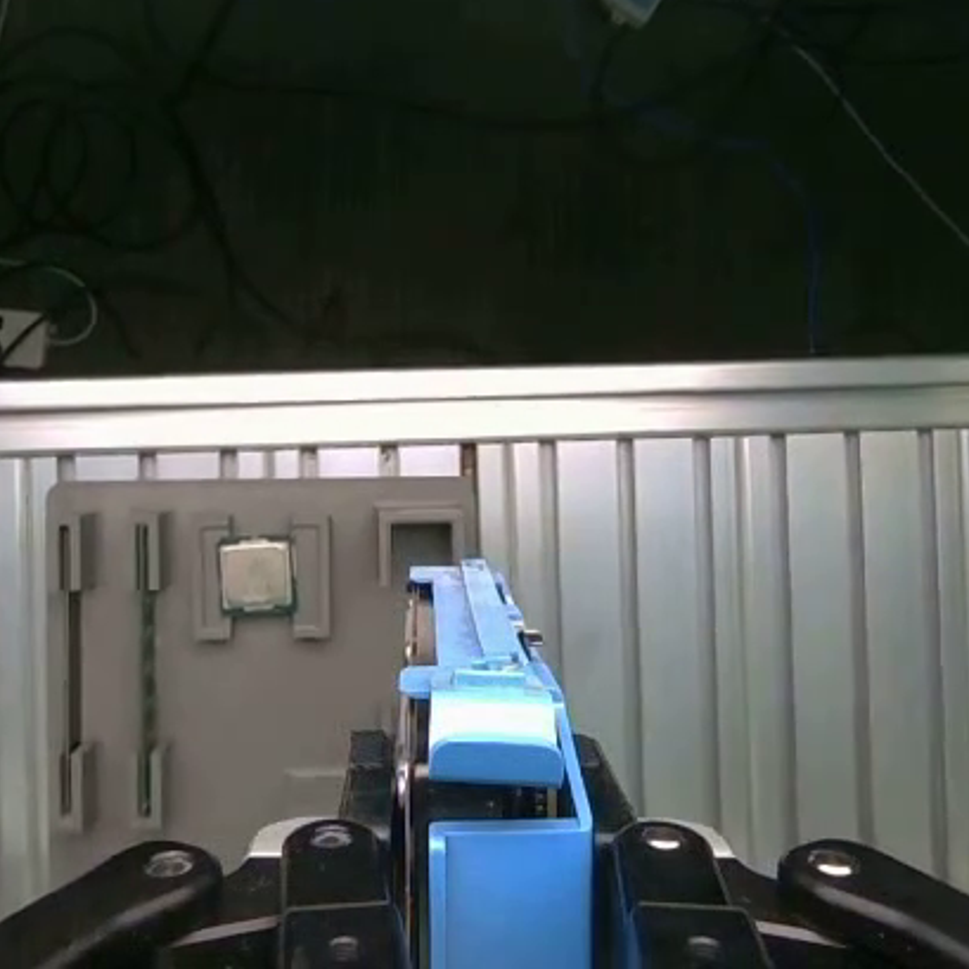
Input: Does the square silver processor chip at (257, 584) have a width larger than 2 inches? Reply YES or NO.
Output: NO
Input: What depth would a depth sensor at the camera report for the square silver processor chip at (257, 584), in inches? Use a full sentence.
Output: The camera sees the square silver processor chip at (257, 584) at a depth of 17.4 inches.
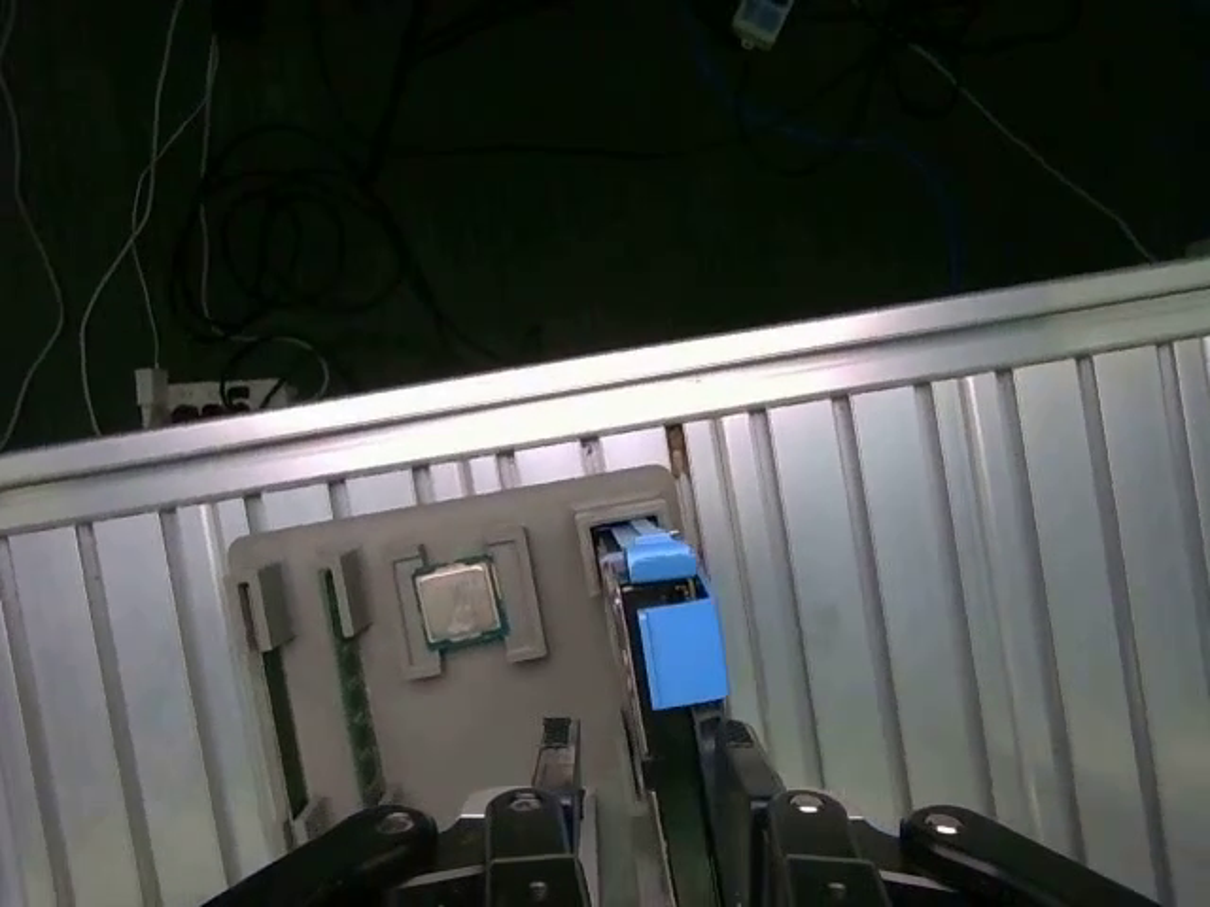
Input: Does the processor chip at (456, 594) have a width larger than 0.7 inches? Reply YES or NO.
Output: YES
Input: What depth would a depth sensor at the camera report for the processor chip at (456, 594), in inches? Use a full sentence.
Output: The camera sees the processor chip at (456, 594) at a depth of 12.9 inches.
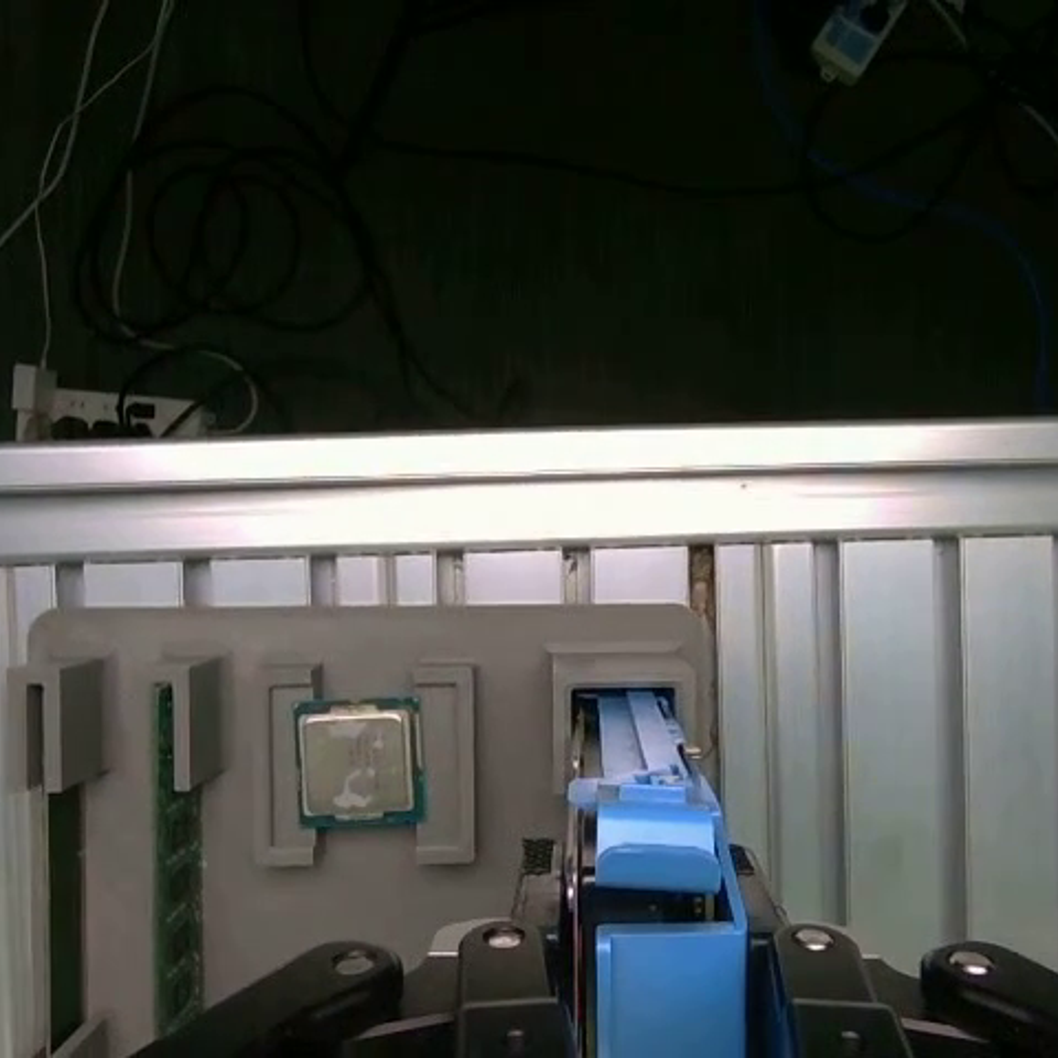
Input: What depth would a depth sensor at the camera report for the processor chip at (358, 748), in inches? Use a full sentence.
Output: The camera sees the processor chip at (358, 748) at a depth of 10.0 inches.
